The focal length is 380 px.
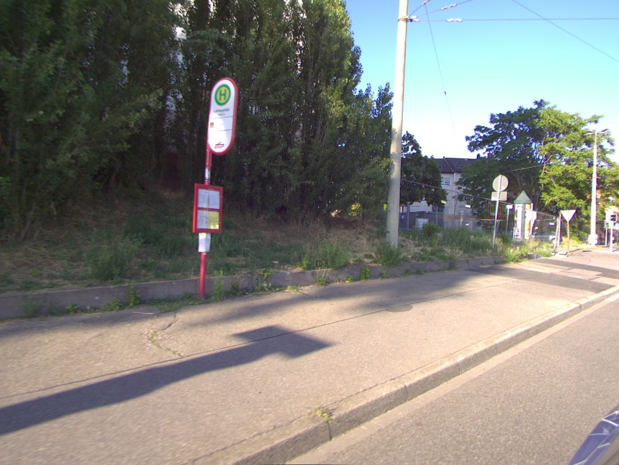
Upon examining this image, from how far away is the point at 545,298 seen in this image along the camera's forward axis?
7.57m

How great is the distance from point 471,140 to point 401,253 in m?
53.9

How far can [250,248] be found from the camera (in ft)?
28.1

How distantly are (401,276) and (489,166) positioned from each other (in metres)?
47.4

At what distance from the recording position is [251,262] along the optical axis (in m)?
7.70

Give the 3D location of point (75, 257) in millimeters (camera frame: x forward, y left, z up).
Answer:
(6511, 3992, -401)

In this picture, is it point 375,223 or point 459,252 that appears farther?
point 375,223

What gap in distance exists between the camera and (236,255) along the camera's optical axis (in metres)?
8.20

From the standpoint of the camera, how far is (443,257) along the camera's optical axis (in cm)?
1134

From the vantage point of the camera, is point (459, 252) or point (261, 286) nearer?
point (261, 286)

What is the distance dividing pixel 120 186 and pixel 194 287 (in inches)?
166

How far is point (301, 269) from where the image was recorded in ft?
25.8

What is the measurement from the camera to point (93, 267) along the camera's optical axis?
581cm

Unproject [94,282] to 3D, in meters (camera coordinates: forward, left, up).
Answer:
(5.51, 3.09, -0.69)

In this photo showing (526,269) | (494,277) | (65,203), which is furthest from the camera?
(526,269)

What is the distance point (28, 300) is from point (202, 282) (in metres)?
2.31

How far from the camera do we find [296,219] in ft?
36.5

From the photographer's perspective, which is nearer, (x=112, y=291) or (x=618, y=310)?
(x=112, y=291)

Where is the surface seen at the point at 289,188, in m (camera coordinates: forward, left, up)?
(10.00, 0.51, 1.09)

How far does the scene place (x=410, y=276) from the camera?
9.47 meters

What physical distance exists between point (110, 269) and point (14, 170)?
299cm

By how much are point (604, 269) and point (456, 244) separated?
4926mm

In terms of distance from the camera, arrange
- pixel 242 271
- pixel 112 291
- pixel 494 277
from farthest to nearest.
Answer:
pixel 494 277 → pixel 242 271 → pixel 112 291
